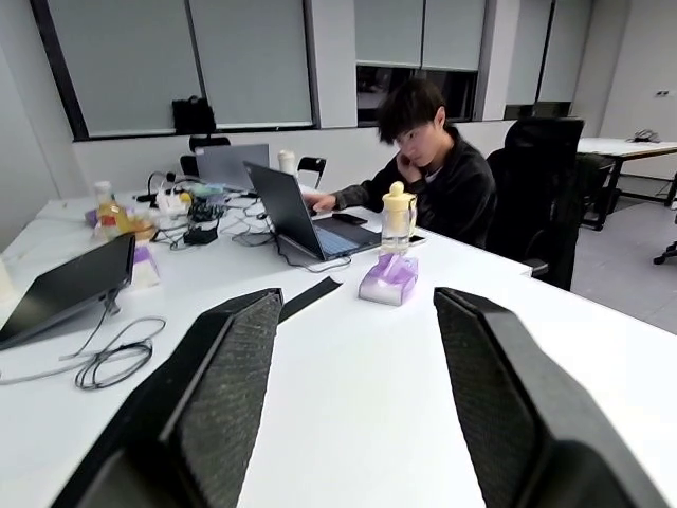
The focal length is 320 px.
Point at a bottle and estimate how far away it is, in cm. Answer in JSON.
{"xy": [398, 201], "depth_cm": 76.6}
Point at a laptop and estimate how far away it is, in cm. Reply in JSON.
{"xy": [313, 235], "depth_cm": 77.4}
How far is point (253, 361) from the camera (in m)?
0.080
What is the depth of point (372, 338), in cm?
54.0
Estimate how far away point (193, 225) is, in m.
1.027
